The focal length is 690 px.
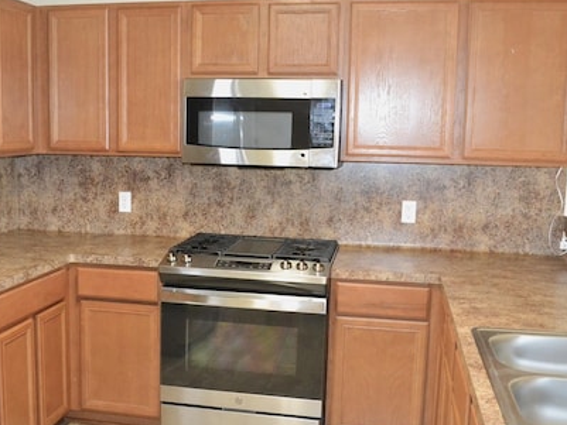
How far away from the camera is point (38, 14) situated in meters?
3.41

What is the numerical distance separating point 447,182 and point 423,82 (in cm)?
58

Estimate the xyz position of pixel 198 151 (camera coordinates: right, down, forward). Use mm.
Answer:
(-405, -290, 3294)

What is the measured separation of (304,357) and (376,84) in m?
1.28

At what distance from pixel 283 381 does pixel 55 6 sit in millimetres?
2150

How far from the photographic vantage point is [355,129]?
10.7ft

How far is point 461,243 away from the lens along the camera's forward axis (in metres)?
3.57

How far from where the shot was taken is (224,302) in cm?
307

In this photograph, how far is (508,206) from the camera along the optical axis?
3.52 metres

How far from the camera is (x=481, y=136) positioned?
3.21 m

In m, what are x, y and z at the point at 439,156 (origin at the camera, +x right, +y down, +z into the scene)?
(0.71, -0.26, 3.24)

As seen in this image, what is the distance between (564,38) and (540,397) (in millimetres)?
1875

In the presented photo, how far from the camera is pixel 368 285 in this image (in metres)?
3.06

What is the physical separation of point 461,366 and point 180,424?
1.57 meters

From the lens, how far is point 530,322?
228cm

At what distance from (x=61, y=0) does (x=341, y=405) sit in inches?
101

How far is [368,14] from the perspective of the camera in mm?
3207

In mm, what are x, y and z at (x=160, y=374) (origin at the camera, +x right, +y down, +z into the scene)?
(-573, 758, 3195)
